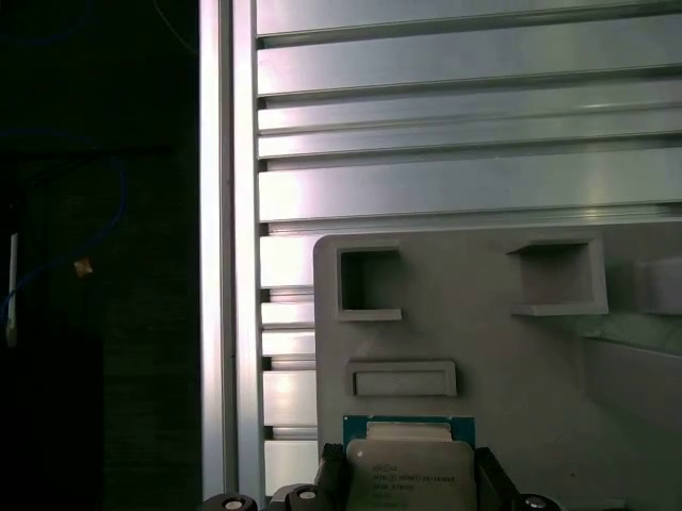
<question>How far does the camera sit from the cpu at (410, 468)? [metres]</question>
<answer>The depth is 0.116 metres.</answer>
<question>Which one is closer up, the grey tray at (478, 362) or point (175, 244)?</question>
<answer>The grey tray at (478, 362), by the look of it.</answer>
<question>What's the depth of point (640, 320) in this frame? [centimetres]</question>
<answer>22.4 centimetres, roughly.</answer>
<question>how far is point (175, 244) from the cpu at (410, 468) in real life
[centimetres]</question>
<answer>~112.3 centimetres</answer>
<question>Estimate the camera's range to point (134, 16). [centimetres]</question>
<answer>The camera is 118.8 centimetres from point (134, 16).</answer>
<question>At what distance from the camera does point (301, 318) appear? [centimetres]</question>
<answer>Close to 24.8 centimetres.</answer>
